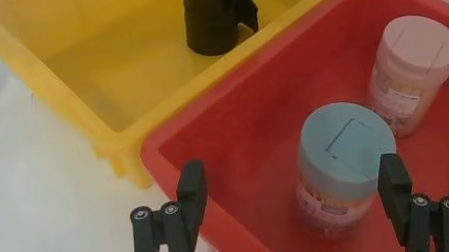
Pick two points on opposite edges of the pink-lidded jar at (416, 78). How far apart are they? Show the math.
Physical span ≈ 4.7 cm
Endpoints: (376, 57), (439, 91)
Span in the image = √((439 - 376)² + (91 - 57)²) = 72 px
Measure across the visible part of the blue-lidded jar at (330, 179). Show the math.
Physical span ≈ 7.1 cm
Endpoints: (313, 219), (363, 106)
Span in the image = √((363 - 313)² + (219 - 106)²) = 124 px
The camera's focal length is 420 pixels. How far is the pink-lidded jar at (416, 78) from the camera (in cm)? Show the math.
Distance from the camera = focal length × physical span / span in the image = 420 × 4.7 / 72 = 27.4 cm
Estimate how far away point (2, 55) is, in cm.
27.3
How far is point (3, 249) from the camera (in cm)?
25.6
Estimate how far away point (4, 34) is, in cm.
28.2
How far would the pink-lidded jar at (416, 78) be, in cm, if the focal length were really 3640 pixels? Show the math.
Distance from the camera = focal length × physical span / span in the image = 3640 × 4.7 / 72 = 237.6 cm
